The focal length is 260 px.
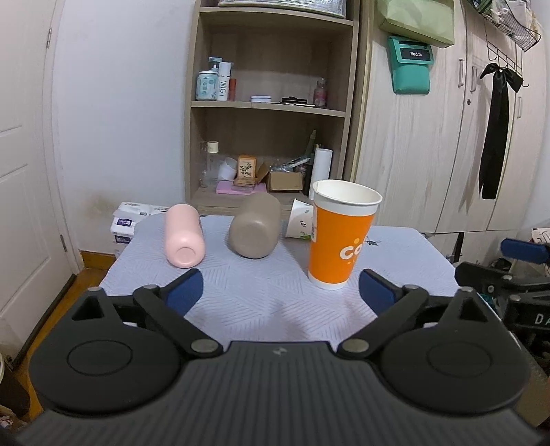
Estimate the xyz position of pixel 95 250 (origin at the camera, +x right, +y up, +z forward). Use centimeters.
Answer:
(-107.9, -22.8, 122.0)

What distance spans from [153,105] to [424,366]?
47.38 inches

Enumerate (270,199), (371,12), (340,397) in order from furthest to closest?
(371,12)
(270,199)
(340,397)

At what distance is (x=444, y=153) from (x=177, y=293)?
889 mm

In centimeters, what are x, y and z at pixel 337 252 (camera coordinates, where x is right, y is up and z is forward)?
(7.4, -5.0, 30.8)

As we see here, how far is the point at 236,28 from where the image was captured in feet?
2.448

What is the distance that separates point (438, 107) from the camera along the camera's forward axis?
2.140ft

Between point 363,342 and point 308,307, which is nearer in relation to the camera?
point 363,342

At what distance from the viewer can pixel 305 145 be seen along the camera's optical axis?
101.9 cm

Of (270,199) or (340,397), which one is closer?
(340,397)

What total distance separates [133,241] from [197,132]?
0.524 meters

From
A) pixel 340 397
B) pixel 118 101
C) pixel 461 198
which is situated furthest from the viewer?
pixel 118 101

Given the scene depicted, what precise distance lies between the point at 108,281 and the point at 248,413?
0.344 metres

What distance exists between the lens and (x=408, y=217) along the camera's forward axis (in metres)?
0.804

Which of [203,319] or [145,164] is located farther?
[145,164]

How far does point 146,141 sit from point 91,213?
21.24 inches

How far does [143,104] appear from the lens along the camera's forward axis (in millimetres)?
958

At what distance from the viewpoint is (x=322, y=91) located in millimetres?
903

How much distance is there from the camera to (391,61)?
1.922 feet

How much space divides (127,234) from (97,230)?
563 mm

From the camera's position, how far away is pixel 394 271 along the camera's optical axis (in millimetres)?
386

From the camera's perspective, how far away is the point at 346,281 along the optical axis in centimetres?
35.6

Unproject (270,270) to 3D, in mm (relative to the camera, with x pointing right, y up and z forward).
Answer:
(-12, -85, 368)
